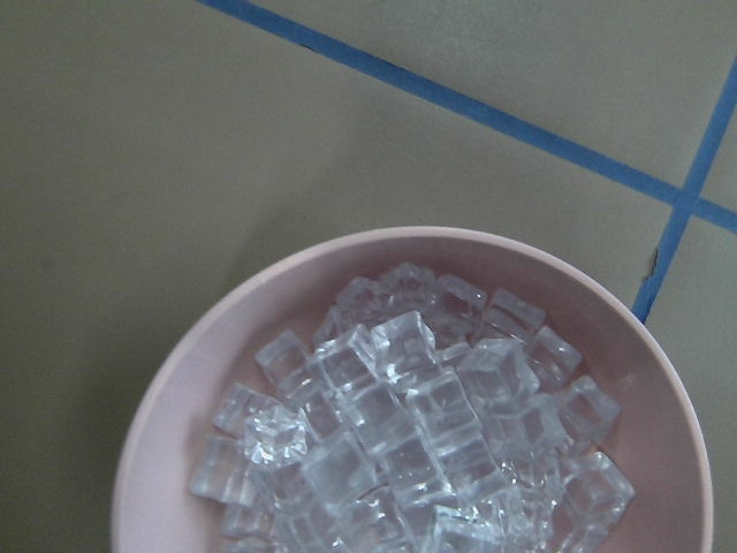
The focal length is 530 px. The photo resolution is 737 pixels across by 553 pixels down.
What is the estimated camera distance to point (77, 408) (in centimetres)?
26.7

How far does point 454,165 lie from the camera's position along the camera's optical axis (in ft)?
0.90

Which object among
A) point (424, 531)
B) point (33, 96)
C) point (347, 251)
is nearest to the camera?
point (347, 251)

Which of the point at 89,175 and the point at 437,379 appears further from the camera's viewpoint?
the point at 89,175

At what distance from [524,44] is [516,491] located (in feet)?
0.71

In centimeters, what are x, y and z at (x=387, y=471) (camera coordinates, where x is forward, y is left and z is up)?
(21.1, -0.7, -7.8)

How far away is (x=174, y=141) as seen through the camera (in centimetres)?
26.8

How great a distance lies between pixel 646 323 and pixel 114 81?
11.84 inches

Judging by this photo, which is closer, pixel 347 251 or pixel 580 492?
pixel 347 251

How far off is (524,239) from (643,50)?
0.12 m

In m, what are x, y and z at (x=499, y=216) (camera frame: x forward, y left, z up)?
(0.277, -0.067, 0.030)

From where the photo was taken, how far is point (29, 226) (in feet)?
0.87

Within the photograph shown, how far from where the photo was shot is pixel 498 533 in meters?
0.21

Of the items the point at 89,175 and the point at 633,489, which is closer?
the point at 633,489

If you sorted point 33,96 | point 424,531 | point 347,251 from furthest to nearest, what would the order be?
point 33,96 → point 424,531 → point 347,251

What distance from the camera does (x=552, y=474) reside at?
0.721 feet

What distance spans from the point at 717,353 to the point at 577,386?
0.12 metres

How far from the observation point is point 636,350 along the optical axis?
0.19m

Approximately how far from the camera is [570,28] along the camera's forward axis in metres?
0.28

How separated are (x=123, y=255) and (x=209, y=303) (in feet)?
0.16

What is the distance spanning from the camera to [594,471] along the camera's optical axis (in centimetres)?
22.0

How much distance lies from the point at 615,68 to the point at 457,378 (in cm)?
18.7

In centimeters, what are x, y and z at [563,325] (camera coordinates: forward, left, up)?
(21.6, -7.9, -2.1)
